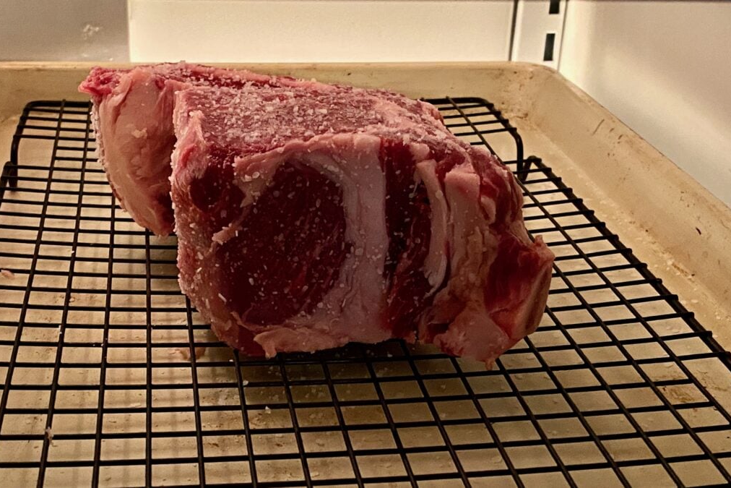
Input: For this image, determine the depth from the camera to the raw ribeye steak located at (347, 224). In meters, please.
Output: 0.511 m
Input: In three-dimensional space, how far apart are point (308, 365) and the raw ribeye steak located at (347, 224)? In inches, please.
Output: 2.7 in
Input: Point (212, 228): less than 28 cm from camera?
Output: No
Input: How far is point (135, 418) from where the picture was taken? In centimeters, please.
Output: 51.0 cm
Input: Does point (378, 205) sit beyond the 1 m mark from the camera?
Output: No
